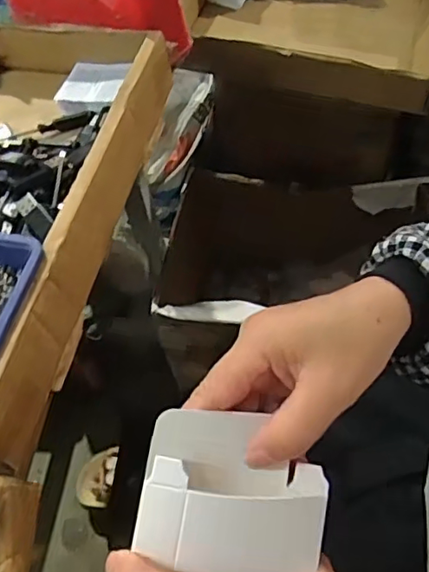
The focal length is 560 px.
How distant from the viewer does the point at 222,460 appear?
278 mm

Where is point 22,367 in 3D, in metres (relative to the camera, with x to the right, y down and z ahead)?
(-0.105, 0.043, 0.327)

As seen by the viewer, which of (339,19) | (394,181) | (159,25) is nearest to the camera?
(159,25)

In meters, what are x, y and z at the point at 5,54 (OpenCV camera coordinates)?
(-0.194, -0.216, 0.512)

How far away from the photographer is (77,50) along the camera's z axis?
49.5 centimetres

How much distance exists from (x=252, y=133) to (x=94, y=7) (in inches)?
19.87

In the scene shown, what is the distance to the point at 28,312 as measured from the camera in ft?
1.087

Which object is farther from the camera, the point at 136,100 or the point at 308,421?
the point at 136,100

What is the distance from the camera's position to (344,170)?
0.985 m

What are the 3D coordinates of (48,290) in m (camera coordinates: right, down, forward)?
(-0.098, 0.001, 0.346)

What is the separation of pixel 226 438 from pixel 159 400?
90.9 centimetres

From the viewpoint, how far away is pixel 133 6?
44.9 centimetres

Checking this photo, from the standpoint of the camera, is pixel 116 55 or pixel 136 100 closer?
pixel 136 100

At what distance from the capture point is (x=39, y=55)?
50.5 centimetres

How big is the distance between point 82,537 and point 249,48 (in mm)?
851

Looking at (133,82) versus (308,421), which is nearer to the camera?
(308,421)

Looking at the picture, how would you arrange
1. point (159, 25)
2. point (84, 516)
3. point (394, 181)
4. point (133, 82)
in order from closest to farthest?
point (133, 82) < point (159, 25) < point (394, 181) < point (84, 516)

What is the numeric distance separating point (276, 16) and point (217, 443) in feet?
2.356

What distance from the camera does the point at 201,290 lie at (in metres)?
1.113

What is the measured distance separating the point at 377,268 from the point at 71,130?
28.6 cm

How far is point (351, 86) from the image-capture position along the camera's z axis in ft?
2.188

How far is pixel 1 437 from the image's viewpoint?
0.309m

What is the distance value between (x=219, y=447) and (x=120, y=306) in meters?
0.848
